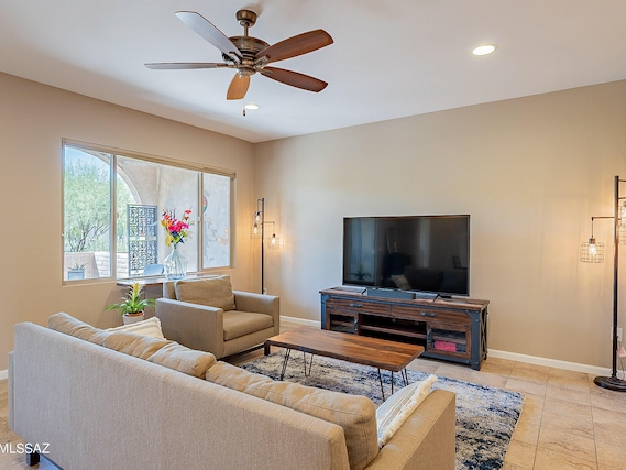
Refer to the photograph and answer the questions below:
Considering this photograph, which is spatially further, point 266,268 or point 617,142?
point 266,268

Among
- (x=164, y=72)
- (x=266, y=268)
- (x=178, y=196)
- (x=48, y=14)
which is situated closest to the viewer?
(x=48, y=14)

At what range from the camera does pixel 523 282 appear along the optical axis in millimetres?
3993

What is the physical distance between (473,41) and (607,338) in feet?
9.85

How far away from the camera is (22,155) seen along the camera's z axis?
3.49 metres

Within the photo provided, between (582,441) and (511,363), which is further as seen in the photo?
(511,363)

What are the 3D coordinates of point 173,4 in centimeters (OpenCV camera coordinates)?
(-89, -146, 237)

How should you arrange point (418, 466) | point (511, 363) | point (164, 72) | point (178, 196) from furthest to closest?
point (178, 196) → point (511, 363) → point (164, 72) → point (418, 466)

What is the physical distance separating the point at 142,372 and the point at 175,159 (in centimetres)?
390

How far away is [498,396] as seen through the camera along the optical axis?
310 cm

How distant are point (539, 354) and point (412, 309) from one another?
4.43 feet

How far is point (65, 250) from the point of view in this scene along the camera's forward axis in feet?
12.7

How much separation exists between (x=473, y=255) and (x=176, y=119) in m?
3.98

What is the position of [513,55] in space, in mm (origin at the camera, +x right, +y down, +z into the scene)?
(1608, -1442, 3059)

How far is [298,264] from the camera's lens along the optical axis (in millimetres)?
5610

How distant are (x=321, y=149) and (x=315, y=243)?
1361mm

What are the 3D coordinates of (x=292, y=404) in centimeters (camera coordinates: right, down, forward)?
(-7, 54, 120)

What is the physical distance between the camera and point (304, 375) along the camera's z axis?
11.2ft

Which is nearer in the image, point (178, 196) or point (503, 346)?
point (503, 346)

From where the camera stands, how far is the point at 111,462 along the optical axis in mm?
1551

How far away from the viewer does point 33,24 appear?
258cm

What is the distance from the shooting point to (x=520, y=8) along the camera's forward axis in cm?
242

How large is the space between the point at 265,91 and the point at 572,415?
3.81 metres
